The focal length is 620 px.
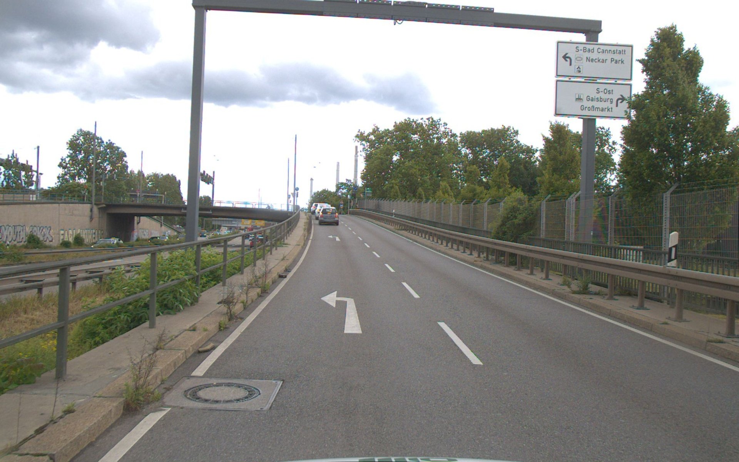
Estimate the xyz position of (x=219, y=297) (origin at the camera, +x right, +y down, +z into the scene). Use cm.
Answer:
(-282, 121, 1124)

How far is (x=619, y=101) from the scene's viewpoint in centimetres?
1962

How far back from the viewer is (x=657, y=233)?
42.8 ft

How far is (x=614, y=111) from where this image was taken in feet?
57.8

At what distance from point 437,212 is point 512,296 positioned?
26129 millimetres

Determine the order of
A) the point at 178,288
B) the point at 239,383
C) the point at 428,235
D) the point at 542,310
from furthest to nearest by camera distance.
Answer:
1. the point at 428,235
2. the point at 542,310
3. the point at 178,288
4. the point at 239,383

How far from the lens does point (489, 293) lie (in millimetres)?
14092

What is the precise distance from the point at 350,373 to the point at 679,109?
9.52 meters

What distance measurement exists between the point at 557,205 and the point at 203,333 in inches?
537

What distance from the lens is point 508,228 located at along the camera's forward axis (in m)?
21.8

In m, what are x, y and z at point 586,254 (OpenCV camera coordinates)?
(5.39, 0.67, 15.88)

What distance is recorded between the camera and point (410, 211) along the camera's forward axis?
50723 mm

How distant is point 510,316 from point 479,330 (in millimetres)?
1595

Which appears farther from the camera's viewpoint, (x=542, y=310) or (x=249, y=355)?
(x=542, y=310)

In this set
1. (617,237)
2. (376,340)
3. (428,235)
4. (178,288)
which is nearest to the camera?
(376,340)

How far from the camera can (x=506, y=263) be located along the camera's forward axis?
21180 millimetres

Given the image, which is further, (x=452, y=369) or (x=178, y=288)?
(x=178, y=288)

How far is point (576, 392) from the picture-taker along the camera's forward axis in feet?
19.7

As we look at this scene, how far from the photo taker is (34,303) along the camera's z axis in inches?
535

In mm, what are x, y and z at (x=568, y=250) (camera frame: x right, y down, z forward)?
(5406, 630, 17444)

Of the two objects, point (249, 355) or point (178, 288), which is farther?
point (178, 288)

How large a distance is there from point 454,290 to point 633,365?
7.33 m

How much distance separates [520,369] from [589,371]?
75cm
